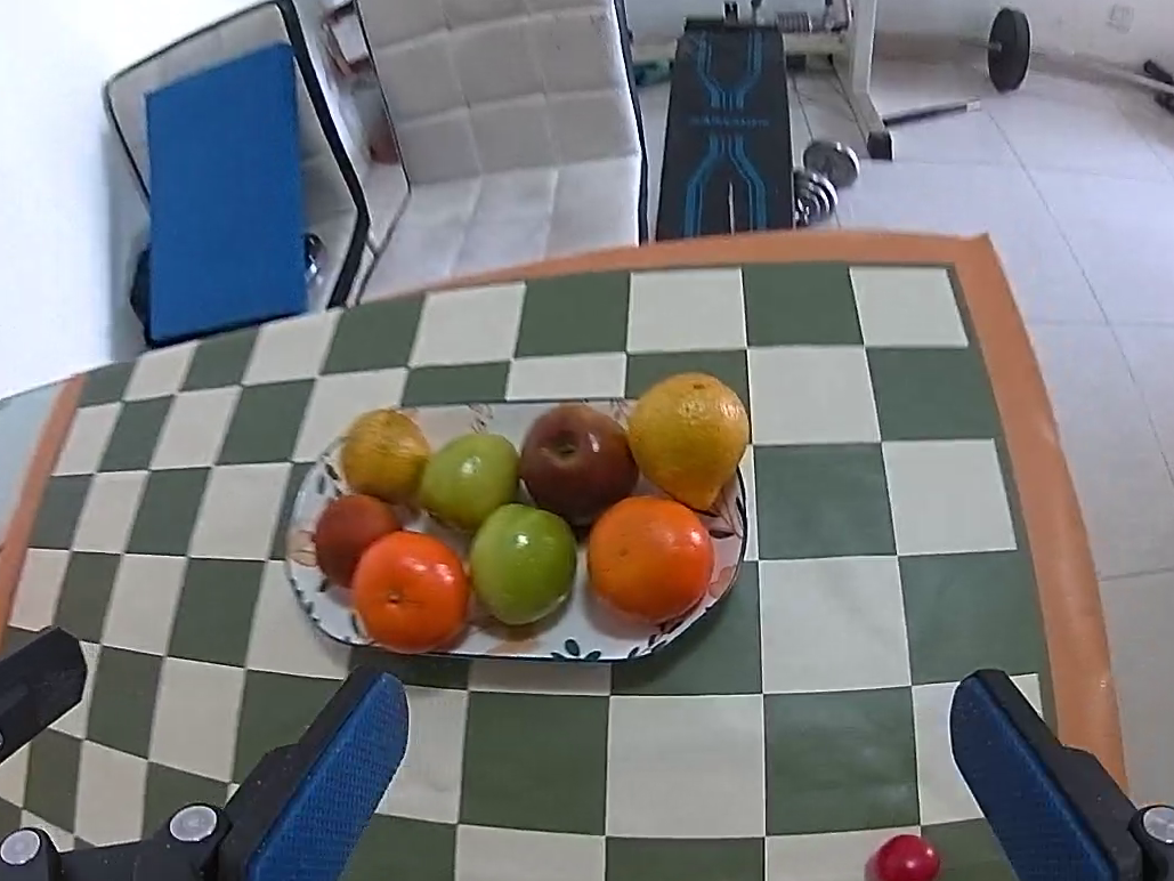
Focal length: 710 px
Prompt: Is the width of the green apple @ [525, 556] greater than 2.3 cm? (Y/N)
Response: Y.

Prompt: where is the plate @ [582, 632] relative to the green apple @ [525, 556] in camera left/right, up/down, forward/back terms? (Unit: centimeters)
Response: 2.6 cm right / 4.4 cm down / 2.2 cm forward.

